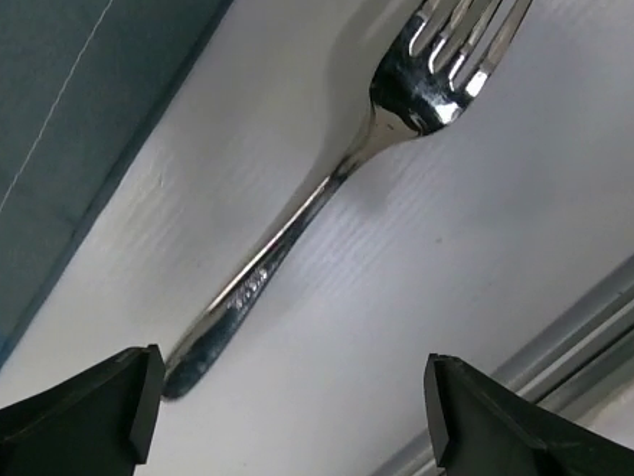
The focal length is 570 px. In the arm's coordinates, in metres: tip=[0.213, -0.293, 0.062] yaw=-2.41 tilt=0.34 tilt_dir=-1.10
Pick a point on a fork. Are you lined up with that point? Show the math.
Fork: pixel (430, 77)
Going straight down, the gripper lands at: (283, 275)
Offset right in the picture ≈ 0.040 m
Offset up in the picture ≈ 0.064 m
Picture right, in the arm's axes = (cos(yaw), sin(yaw)) = (cos(-2.41), sin(-2.41)) = (-0.744, -0.668)
Picture up, in the arm's axes = (-sin(yaw), cos(yaw)) = (0.668, -0.744)
Move = offset right · picture right + offset up · picture up = 0.040 · (-0.744, -0.668) + 0.064 · (0.668, -0.744) = (0.013, -0.074) m
Goal = tip + move = (0.213, -0.293) + (0.013, -0.074) = (0.226, -0.367) m
Length of the move = √(0.013² + (-0.074)²) = 0.075 m
Lined up (within 0.02 m)? 0.075 ≥ 0.02, so no
